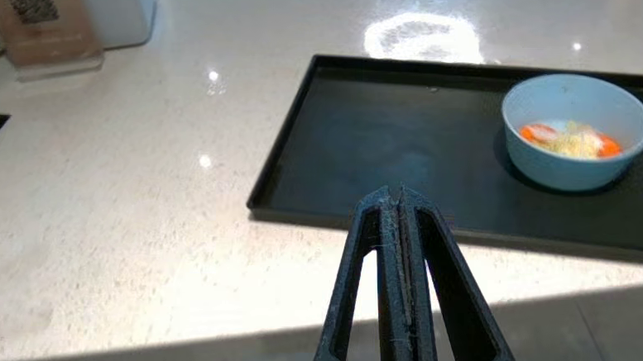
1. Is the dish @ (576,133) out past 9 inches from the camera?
Yes
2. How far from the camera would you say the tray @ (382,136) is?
Approx. 50.5 centimeters
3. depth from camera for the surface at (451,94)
Approx. 54.4 centimeters
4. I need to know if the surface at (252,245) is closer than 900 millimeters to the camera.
Yes
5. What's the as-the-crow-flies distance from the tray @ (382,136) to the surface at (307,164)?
Approx. 7.8 centimeters
